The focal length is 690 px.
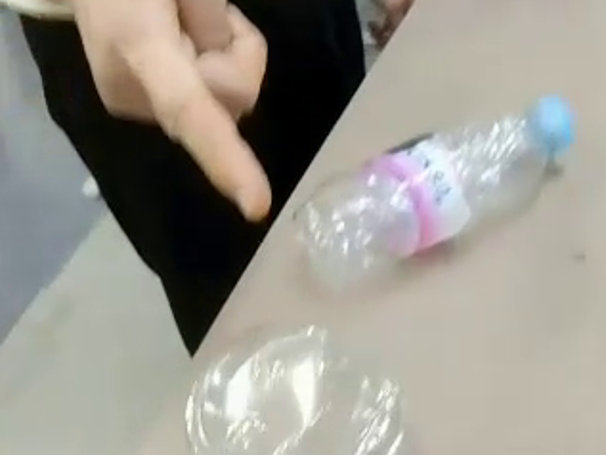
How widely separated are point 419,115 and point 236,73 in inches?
7.67

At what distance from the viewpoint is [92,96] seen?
1.785ft

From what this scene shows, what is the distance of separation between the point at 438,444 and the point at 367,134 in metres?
0.234

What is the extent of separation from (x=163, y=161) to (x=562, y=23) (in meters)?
0.356

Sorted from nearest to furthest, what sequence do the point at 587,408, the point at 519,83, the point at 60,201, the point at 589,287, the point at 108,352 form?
the point at 587,408, the point at 589,287, the point at 519,83, the point at 108,352, the point at 60,201

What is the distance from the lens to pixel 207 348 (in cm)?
33.4

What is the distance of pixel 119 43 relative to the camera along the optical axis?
27.6 cm

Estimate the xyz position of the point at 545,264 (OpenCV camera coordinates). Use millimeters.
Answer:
(124, 17, 339)

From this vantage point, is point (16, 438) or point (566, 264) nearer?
point (566, 264)

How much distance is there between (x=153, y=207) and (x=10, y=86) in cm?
262.8

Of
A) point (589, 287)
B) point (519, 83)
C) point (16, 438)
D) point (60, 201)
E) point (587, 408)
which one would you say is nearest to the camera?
point (587, 408)

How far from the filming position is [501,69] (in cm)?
49.2

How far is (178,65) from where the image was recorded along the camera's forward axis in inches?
10.34

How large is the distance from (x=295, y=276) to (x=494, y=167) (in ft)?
0.389

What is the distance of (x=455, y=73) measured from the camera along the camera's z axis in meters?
0.496

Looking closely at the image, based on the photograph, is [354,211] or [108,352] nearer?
[354,211]

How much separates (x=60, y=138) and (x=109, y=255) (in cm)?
79.7

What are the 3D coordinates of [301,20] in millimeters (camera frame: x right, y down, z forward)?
(-2, -183, 591)

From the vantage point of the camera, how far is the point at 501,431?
0.892 ft

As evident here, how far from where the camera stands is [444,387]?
29.4 centimetres

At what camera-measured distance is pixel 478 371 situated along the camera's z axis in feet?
0.974

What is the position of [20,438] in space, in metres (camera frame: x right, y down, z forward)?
(-0.642, 0.459, 1.417)

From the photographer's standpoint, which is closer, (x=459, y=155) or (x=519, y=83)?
(x=459, y=155)
